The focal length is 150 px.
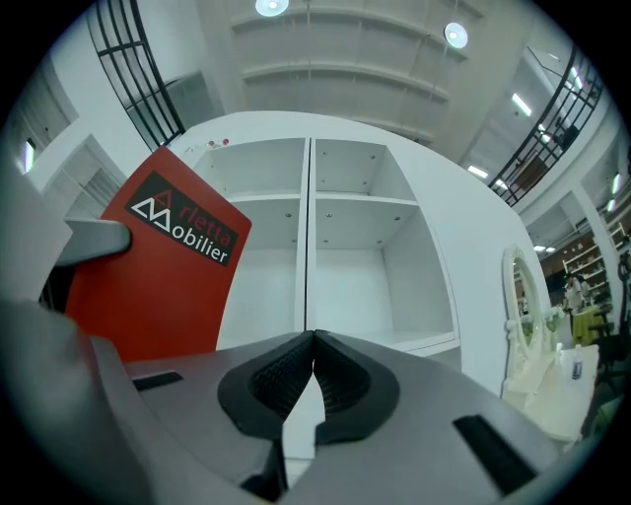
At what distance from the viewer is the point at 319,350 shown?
9.5cm

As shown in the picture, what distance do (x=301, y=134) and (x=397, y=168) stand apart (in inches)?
37.57

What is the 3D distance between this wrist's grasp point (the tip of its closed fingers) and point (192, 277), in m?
0.148

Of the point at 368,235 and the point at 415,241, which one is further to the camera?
the point at 368,235

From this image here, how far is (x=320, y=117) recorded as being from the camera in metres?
1.201

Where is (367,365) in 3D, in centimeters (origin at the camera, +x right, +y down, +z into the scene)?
(2.5, 5.2, 6.0)

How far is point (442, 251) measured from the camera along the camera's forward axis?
0.269 meters

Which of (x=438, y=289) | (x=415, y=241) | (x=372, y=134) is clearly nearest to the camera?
(x=438, y=289)

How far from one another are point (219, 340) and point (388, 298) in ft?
1.929

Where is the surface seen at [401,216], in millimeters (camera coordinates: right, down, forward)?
(232, -107, 362)

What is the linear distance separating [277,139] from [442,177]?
1.106 meters

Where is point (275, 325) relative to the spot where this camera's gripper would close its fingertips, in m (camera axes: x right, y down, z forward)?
(-0.117, 0.165, 0.330)

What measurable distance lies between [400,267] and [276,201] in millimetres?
390

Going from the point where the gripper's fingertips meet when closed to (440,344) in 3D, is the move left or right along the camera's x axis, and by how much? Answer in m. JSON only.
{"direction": "right", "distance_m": 0.226}

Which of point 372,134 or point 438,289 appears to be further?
point 372,134

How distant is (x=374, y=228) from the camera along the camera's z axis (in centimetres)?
41.7

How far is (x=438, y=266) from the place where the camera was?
261mm

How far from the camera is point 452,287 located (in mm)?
234

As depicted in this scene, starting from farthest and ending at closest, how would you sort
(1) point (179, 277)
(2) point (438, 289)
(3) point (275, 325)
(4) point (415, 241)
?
(3) point (275, 325) > (4) point (415, 241) > (2) point (438, 289) > (1) point (179, 277)

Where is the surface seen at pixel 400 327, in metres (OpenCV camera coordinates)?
(0.253, 0.212, 0.384)

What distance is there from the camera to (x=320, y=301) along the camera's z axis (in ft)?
1.540

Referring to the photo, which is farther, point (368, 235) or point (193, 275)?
point (368, 235)

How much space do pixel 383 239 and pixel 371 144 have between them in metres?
0.347

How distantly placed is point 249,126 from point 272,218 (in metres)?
1.478

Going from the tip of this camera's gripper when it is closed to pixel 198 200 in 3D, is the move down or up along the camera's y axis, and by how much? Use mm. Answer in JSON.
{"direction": "up", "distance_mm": 123}

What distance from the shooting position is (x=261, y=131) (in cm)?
103.2

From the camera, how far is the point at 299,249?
267mm
